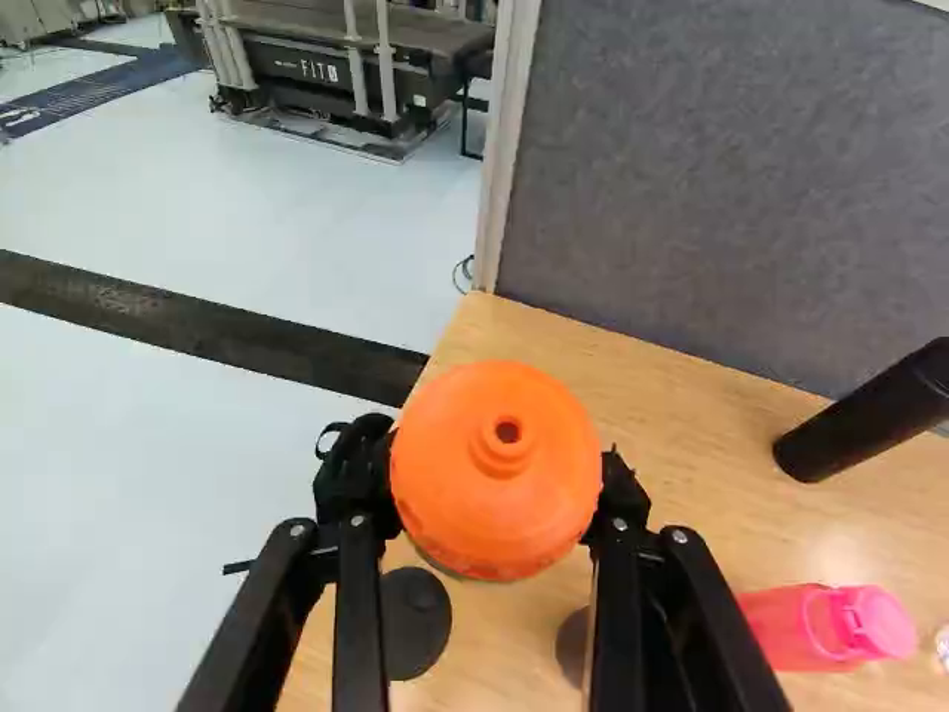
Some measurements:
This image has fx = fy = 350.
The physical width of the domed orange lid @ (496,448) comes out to 69 millimeters.
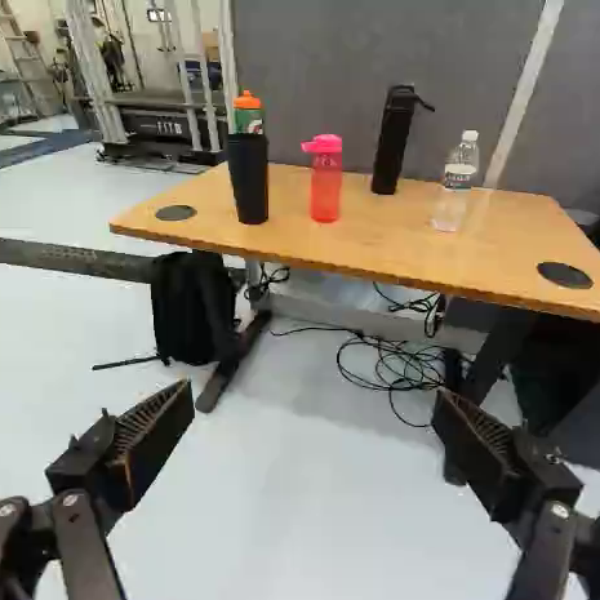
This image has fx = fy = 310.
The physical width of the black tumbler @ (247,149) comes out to 73 millimeters.
